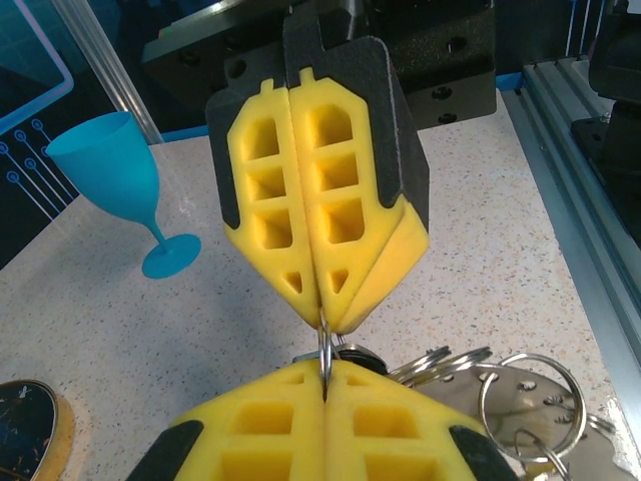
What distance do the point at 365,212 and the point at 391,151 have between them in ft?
0.049

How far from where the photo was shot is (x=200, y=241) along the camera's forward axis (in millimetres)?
479

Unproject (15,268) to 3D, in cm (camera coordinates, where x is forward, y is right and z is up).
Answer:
(54.5, -43.1, -4.0)

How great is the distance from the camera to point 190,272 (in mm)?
439

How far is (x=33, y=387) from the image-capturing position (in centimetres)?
33.9

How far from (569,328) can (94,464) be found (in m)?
0.367

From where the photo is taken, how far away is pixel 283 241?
10.9 centimetres

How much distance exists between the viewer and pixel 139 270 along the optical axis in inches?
18.34

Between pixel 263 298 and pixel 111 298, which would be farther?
pixel 111 298

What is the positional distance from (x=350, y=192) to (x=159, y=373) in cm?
31.9

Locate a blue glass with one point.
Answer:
[120, 180]

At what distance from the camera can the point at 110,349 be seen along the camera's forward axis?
0.379m

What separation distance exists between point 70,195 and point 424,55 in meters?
0.715

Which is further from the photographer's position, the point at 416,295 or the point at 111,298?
the point at 111,298

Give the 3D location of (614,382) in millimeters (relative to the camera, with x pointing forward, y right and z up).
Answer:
(247, 189, -91)

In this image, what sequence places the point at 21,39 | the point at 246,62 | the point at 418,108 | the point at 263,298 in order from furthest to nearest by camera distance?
1. the point at 21,39
2. the point at 263,298
3. the point at 418,108
4. the point at 246,62

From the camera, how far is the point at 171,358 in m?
0.352

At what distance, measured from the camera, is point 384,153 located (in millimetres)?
88
